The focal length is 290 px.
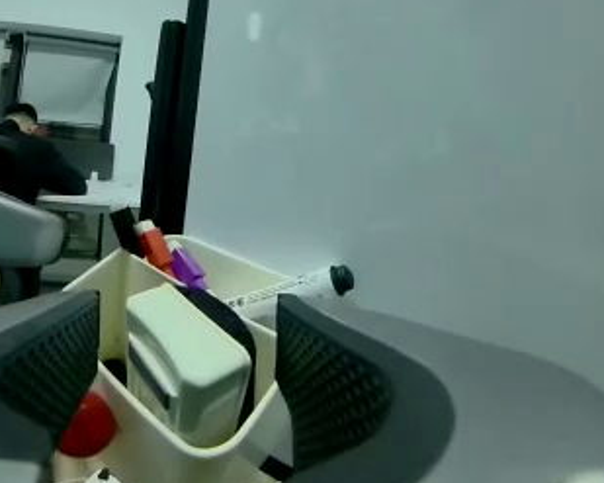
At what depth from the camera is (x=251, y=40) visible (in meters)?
0.16

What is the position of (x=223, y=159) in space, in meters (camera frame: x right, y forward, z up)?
(-0.049, 0.182, 0.052)

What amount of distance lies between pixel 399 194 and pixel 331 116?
52mm

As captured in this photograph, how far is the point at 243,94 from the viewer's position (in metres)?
0.17

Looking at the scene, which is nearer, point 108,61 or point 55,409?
point 55,409

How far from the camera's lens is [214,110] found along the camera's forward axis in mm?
178

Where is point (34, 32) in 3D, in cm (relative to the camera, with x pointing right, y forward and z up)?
(-172.6, 107.4, 135.3)

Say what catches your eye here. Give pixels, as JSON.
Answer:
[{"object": "whiteboard box", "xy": [172, 466]}, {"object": "white eraser", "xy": [194, 354]}]

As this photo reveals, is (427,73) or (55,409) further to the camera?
(427,73)

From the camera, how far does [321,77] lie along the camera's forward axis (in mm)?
149

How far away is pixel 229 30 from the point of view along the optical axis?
16.1 cm

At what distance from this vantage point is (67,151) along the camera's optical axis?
1349mm

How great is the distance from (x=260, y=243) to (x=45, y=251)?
118mm

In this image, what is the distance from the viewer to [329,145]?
156mm

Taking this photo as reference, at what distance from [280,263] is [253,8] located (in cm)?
16.2

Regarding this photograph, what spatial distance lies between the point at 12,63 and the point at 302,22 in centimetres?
240.1

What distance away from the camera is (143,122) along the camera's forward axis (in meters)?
1.70
